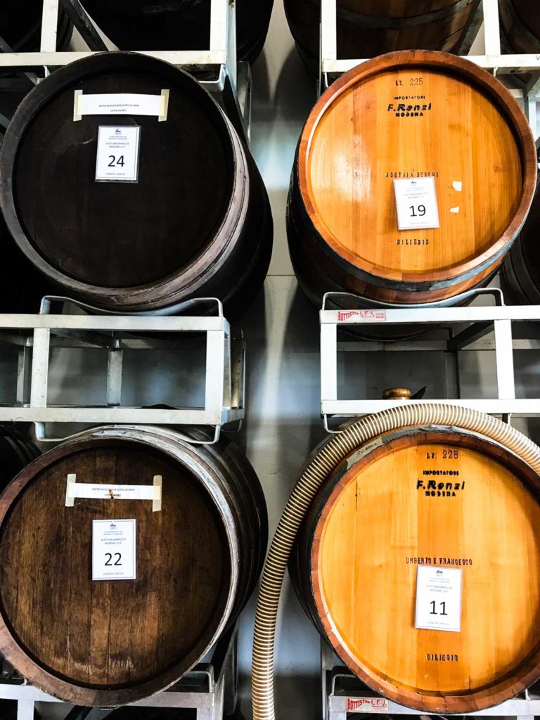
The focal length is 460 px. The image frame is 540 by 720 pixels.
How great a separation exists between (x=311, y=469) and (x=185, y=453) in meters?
0.36

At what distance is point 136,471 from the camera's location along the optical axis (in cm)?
129

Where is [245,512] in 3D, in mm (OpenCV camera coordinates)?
(-81, 509, 1528)

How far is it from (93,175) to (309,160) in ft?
2.09

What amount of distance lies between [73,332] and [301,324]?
105cm

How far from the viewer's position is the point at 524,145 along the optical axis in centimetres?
124

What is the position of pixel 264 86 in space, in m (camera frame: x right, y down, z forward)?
(-0.03, -1.38, 2.30)

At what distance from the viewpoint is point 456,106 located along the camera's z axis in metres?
1.29

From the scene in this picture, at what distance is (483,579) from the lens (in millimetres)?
1139

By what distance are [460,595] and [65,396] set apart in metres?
1.86

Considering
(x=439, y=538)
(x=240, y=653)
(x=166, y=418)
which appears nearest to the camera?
(x=439, y=538)

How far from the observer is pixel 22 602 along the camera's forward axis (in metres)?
1.26

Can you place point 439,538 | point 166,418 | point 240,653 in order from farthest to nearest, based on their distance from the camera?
point 240,653, point 166,418, point 439,538

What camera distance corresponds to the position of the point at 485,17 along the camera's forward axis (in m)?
1.47

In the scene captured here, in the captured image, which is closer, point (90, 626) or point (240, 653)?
point (90, 626)

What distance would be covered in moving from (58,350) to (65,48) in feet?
4.76

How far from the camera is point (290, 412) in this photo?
2156mm

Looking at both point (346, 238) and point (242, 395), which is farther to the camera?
point (242, 395)

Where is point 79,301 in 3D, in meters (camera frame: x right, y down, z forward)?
(-0.60, -0.18, 1.43)

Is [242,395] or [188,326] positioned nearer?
[188,326]

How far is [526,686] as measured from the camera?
1.09 meters

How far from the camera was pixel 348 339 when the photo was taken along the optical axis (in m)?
2.02

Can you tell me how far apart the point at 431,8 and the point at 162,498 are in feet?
5.70
